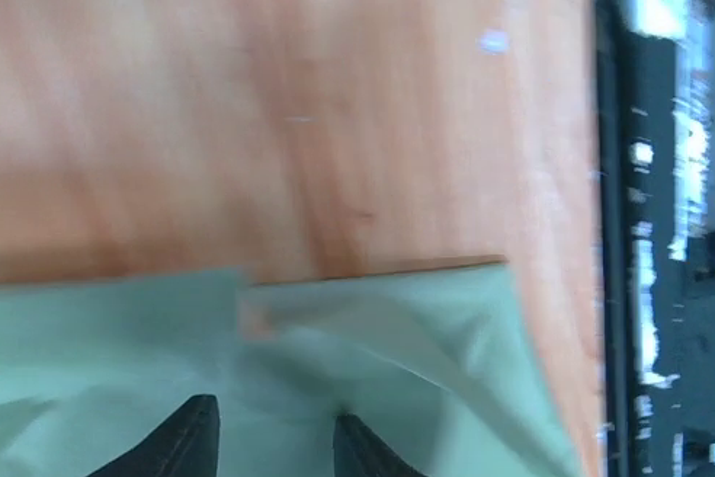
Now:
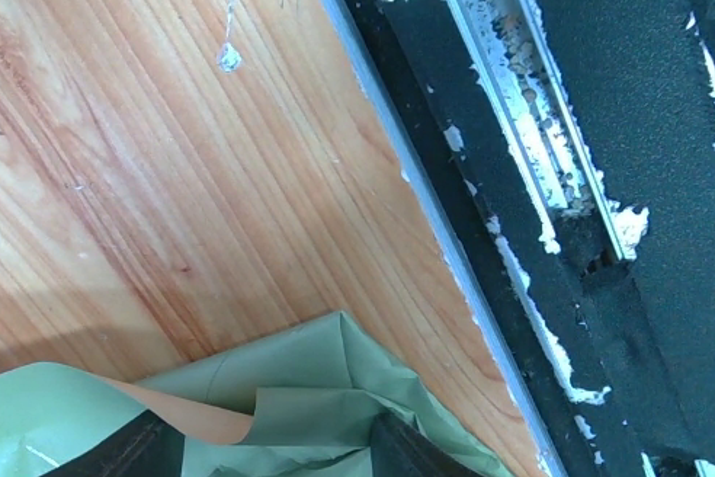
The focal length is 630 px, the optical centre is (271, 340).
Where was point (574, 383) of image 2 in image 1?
[654, 368]
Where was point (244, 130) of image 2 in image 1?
[478, 105]
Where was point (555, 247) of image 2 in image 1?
[682, 256]
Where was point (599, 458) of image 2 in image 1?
[645, 434]
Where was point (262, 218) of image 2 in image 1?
[458, 184]
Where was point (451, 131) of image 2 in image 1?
[637, 147]
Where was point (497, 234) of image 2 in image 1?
[641, 237]
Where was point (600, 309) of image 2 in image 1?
[693, 310]
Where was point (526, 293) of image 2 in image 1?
[644, 288]
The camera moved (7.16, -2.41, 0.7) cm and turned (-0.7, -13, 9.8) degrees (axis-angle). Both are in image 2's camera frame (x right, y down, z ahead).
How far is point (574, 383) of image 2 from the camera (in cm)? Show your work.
In image 1: (654, 368)
Lens distortion: small
Without the rotation = (654, 368) rotated by (0.7, 13, -9.8) degrees = (883, 273)
Parallax in x = 883 − 574 = 309 px
Pixels from centre = 883 − 271 = 612 px
Depth = (focal length × move right − pixels from centre × move ahead) ÷ parallax = (630 × 7.16 − 612 × 0.7) ÷ 309 = (4510.8 − 428.4) ÷ 309 = 4082.4 ÷ 309 = 13.2 cm
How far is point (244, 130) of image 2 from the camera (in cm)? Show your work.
In image 1: (478, 105)
Lens distortion: small
Without the rotation = (478, 105) rotated by (0.7, 13, -9.8) degrees = (602, 23)
Parallax in x = 602 − 244 = 358 px
Pixels from centre = 602 − 271 = 331 px
Depth = (focal length × move right − pixels from centre × move ahead) ÷ parallax = (630 × 7.16 − 331 × 0.7) ÷ 358 = (4510.8 − 231.7) ÷ 358 = 4279.1 ÷ 358 = 12.0 cm
